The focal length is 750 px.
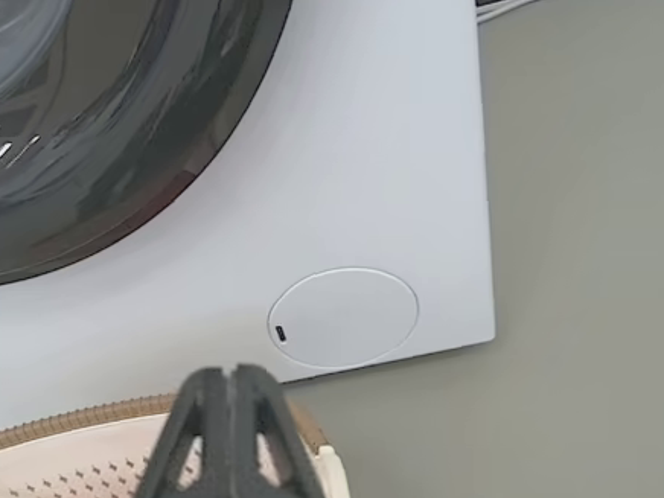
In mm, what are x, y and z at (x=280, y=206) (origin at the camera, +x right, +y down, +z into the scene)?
(-31, -25, 467)

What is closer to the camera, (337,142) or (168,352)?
(337,142)

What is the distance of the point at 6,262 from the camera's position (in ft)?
1.437

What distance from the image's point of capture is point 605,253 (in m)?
0.669

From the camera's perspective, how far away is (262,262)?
0.498 m

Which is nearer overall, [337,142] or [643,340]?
[337,142]

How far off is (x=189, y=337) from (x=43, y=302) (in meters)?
0.107

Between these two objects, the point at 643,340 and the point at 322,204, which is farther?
the point at 643,340

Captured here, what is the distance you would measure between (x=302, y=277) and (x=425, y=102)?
14.8cm

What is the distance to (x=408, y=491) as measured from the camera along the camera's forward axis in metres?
0.549

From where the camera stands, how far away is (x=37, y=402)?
57.1 cm

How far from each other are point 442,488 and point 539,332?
155 millimetres

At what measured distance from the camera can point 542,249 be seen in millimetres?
688

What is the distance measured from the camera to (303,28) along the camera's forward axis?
0.391 meters

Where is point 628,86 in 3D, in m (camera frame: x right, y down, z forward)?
(0.298, -0.164, 0.815)

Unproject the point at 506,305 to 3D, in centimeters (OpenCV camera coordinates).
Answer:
(14.3, 4.8, 65.1)

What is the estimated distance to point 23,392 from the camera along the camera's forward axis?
55.9 cm

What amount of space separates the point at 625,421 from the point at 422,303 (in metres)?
0.165

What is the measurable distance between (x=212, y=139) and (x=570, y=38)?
63.1 cm

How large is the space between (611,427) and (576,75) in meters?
0.426

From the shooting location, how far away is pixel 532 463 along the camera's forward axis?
0.549 meters
